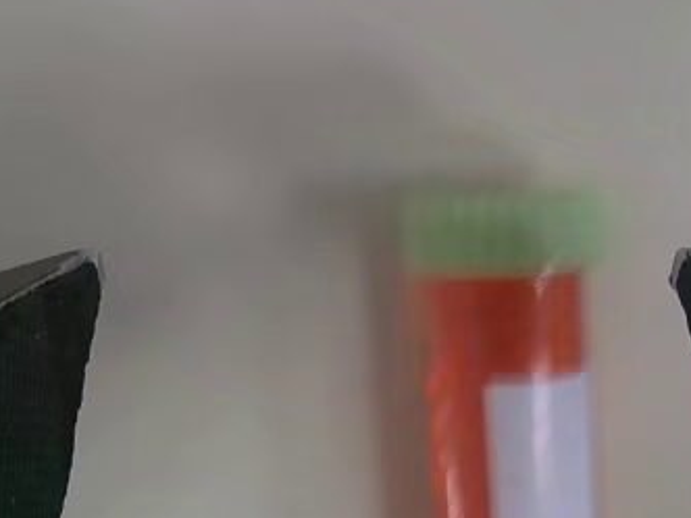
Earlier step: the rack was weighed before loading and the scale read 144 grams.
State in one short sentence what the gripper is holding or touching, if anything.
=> The gripper doesn't appear to be holding or touching anything.
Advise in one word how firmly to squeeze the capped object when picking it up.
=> Gently
please estimate depth for point 565,231
(in centimetres)
=> 15.0
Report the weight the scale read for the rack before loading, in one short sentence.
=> The scale read 144 grams.
What's the z-distance of point 469,433 from the camera? (in centimetres)
=> 14.0
Tell me the distance between the camera and the red tube at 506,437. (in centimetres)
=> 13.5
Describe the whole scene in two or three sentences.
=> A blurry red tube with a green ribbed cap and a pale label is on a plain greyish surface, extending past the bottom edge of the photo. Dark gripper fingertips show at the left and right edges, with the tube in the space between them.
camera to point 492,227 distance pls
(in centimetres)
=> 13.4
